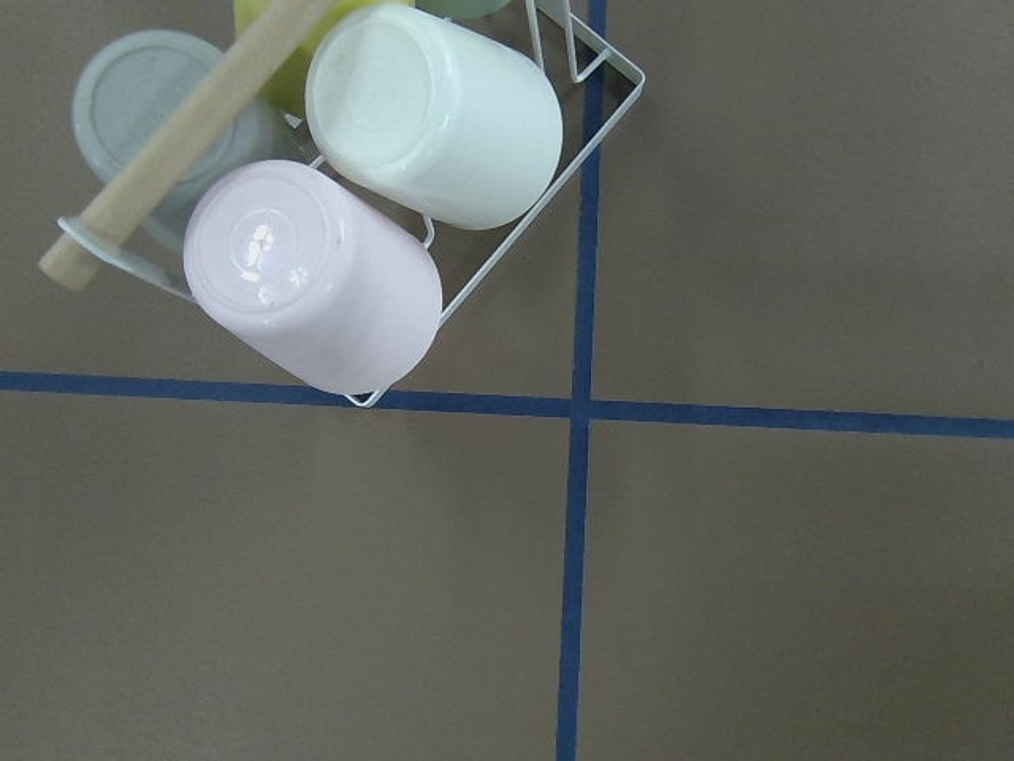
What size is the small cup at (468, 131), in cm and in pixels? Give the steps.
Physical size ≈ 10.1 cm
Opposite edges: (312, 64), (555, 168)
Apparent size = √((555 − 312)² + (168 − 64)²) = 264 px
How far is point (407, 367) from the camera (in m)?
0.297
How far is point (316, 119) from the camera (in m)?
0.245
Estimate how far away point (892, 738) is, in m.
0.367
